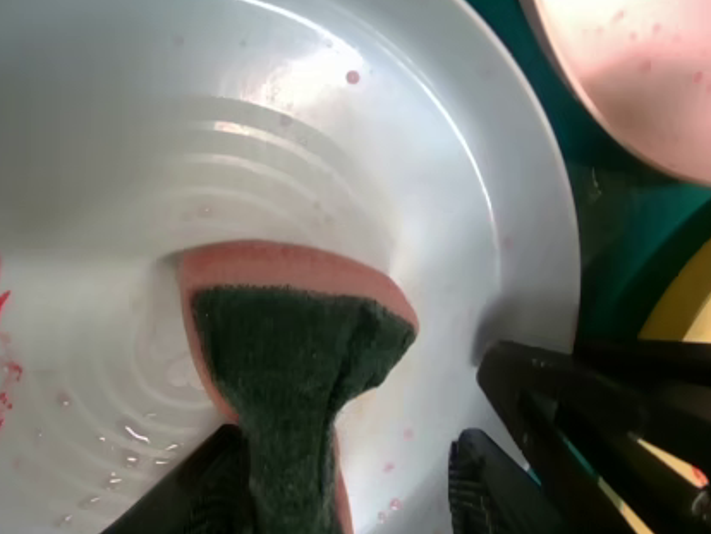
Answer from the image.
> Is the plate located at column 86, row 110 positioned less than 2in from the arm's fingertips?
no
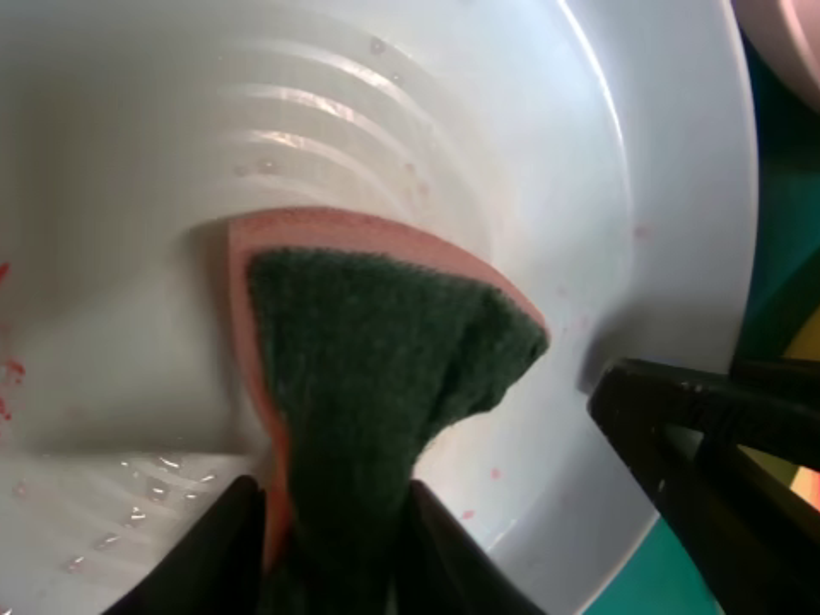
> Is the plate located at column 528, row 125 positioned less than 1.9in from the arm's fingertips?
no
